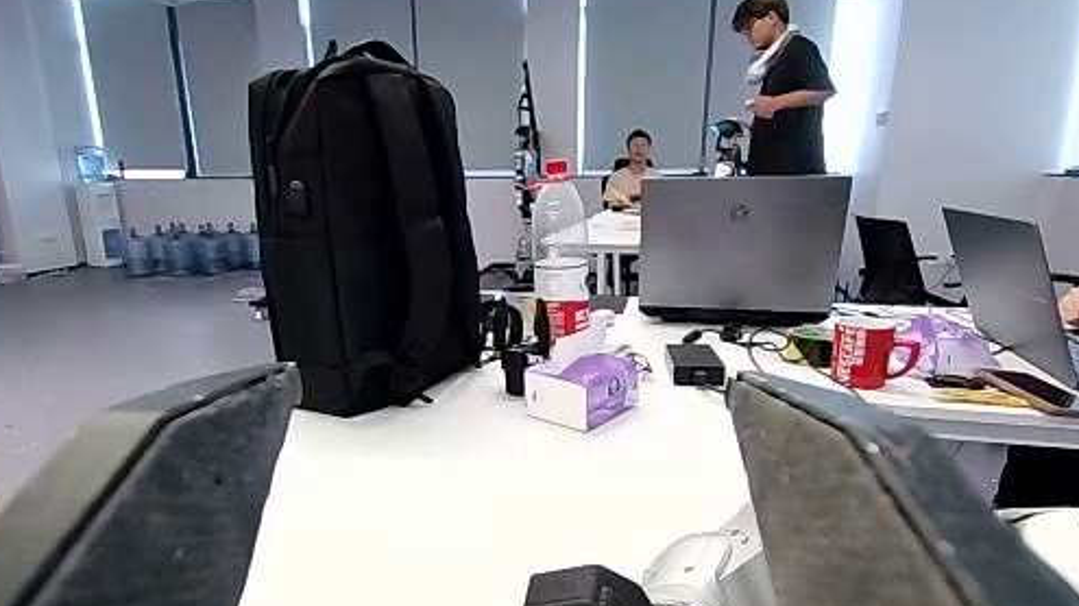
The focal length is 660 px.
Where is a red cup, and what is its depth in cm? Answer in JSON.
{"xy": [864, 341], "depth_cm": 86.3}
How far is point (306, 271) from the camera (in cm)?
77.5
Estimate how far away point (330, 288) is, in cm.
76.2
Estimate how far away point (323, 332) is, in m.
0.783
